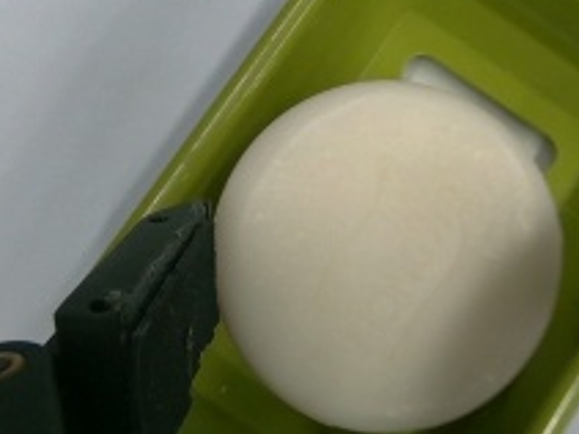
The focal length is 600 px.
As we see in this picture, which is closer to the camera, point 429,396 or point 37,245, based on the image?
point 429,396

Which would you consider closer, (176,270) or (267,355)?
(176,270)

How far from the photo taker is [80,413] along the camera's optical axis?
0.233 ft

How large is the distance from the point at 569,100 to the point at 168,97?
10.0cm

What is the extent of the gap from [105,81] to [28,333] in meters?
0.066

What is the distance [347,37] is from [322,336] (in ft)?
0.243

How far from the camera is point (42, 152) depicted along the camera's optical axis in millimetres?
157

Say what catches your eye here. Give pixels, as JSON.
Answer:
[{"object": "round white soap", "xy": [391, 251]}]

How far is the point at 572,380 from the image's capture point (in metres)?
0.110

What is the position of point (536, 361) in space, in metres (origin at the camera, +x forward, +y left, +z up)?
(0.117, -0.051, -0.030)

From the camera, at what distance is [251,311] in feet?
0.310

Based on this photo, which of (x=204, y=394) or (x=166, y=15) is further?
(x=166, y=15)

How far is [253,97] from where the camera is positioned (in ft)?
0.400

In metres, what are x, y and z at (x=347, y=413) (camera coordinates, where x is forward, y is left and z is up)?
(0.099, -0.010, -0.033)

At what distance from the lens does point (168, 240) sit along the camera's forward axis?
8.2cm

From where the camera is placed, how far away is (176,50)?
0.518ft

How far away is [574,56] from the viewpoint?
0.130 meters

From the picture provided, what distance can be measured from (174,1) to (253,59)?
0.050 metres
